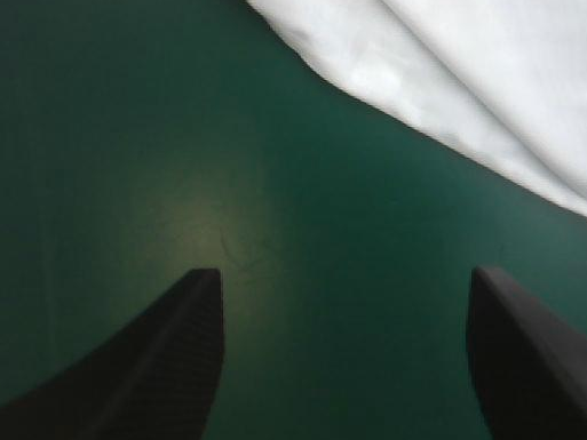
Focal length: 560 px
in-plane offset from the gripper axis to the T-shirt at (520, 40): right by 72 mm and up by 35 mm
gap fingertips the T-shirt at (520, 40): 155 mm
